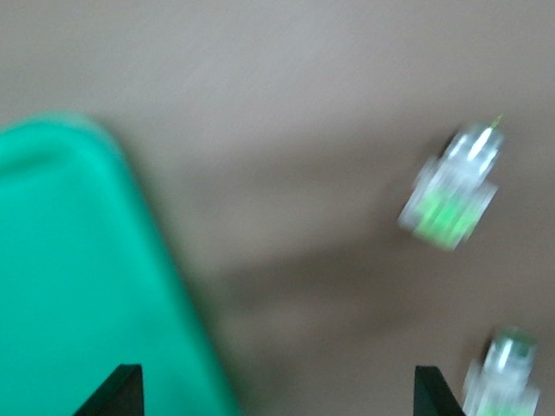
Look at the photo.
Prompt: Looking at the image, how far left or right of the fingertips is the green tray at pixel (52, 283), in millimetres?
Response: left: 153

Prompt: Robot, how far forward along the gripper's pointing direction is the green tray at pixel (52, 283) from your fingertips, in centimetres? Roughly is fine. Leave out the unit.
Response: 13

